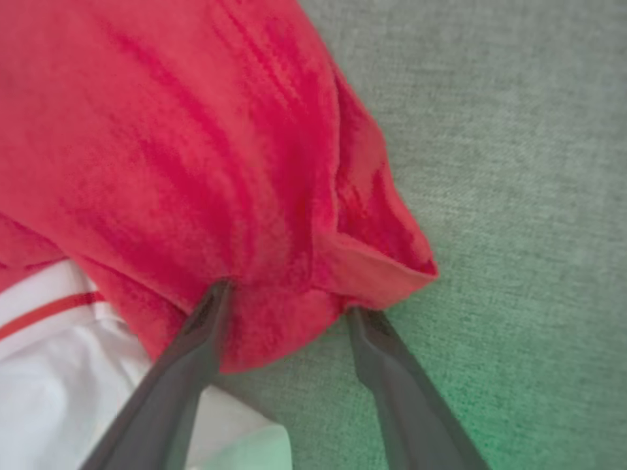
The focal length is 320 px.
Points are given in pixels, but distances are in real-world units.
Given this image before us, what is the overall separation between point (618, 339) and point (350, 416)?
2.94 inches

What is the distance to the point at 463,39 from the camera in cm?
8.7

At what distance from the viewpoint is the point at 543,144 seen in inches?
3.49

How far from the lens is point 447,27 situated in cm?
8.7

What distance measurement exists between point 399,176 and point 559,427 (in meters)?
0.082

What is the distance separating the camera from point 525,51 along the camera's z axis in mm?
88

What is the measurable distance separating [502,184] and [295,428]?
0.091m

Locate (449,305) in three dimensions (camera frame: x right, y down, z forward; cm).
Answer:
(3.7, 1.9, 9.2)

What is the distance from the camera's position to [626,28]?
8.7 centimetres

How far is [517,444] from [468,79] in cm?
10.0

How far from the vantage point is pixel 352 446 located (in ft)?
0.318

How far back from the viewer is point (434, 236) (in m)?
0.091

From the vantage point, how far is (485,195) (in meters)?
0.090

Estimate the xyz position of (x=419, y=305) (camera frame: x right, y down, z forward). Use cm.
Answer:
(2.9, 1.9, 9.3)

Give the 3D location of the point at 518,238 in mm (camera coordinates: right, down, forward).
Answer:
(54, 1, 90)

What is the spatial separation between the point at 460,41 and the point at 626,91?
0.045m

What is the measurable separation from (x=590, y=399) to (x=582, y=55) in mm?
92

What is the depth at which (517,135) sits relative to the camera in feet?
0.291
